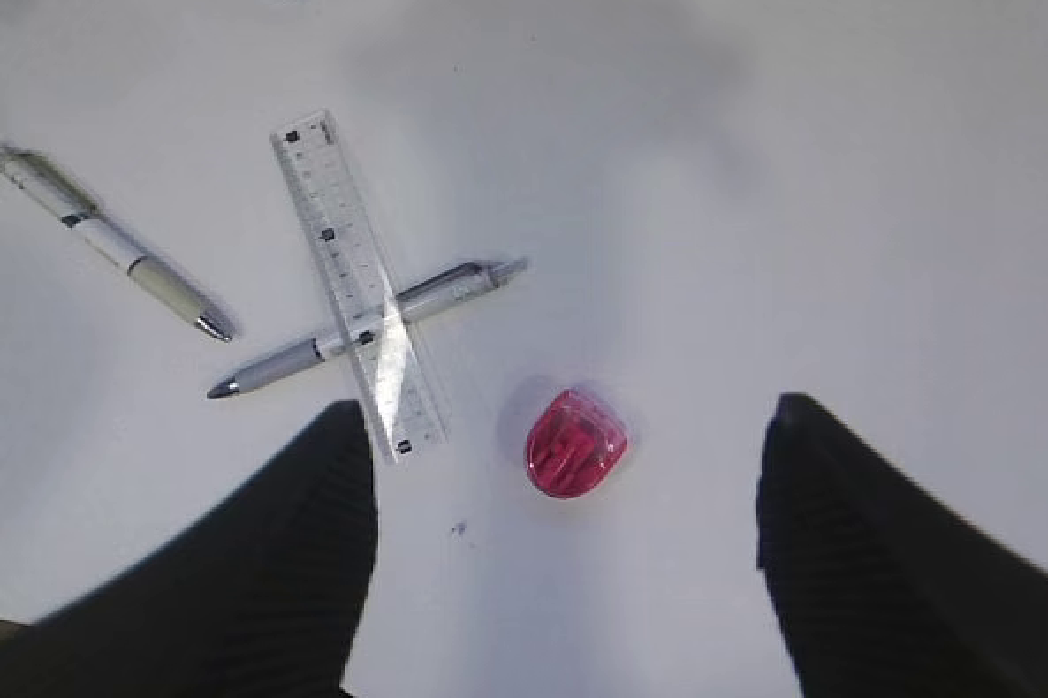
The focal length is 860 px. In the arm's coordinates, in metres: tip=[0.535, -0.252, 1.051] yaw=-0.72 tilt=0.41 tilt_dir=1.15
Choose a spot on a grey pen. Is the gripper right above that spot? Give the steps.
Grey pen: pixel (465, 281)
Spot straight below the gripper: (625, 276)
Error right in the picture ≈ -0.070 m
Error up in the picture ≈ -0.002 m
Picture right, in the arm's axes = (cos(yaw), sin(yaw)) = (cos(-0.72), sin(-0.72)) = (0.752, -0.659)
Picture up, in the arm's axes = (-sin(yaw), cos(yaw)) = (0.659, 0.752)
Move = error right · picture right + error up · picture up = -0.070 · (0.752, -0.659) + (-0.002) · (0.659, 0.752) = (-0.054, 0.045) m
Goal = tip + move = (0.535, -0.252) + (-0.054, 0.045) = (0.481, -0.207) m
Length of the move = √((-0.054)² + 0.045²) = 0.070 m
Lined up (within 0.02 m)? 0.070 ≥ 0.02, so no
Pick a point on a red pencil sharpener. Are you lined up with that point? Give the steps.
Red pencil sharpener: pixel (578, 440)
Spot straight below the gripper: (625, 276)
Error right in the picture ≈ -0.019 m
Error up in the picture ≈ -0.067 m
Picture right, in the arm's axes = (cos(yaw), sin(yaw)) = (cos(-0.72), sin(-0.72)) = (0.752, -0.659)
Picture up, in the arm's axes = (-sin(yaw), cos(yaw)) = (0.659, 0.752)
Move = error right · picture right + error up · picture up = -0.019 · (0.752, -0.659) + (-0.067) · (0.659, 0.752) = (-0.058, -0.038) m
Goal = tip + move = (0.535, -0.252) + (-0.058, -0.038) = (0.477, -0.290) m
Length of the move = √((-0.058)² + (-0.038)²) = 0.069 m
Lined up (within 0.02 m)? 0.069 ≥ 0.02, so no
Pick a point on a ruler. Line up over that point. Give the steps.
Ruler: pixel (398, 402)
Spot straight below the gripper: (625, 276)
Error right in the picture ≈ -0.101 m
Error up in the picture ≈ -0.055 m
Picture right, in the arm's axes = (cos(yaw), sin(yaw)) = (cos(-0.72), sin(-0.72)) = (0.752, -0.659)
Picture up, in the arm's axes = (-sin(yaw), cos(yaw)) = (0.659, 0.752)
Move = error right · picture right + error up · picture up = -0.101 · (0.752, -0.659) + (-0.055) · (0.659, 0.752) = (-0.112, 0.025) m
Goal = tip + move = (0.535, -0.252) + (-0.112, 0.025) = (0.423, -0.227) m
Length of the move = √((-0.112)² + 0.025²) = 0.115 m
Lined up already (within 0.02 m)? 0.115 ≥ 0.02, so no
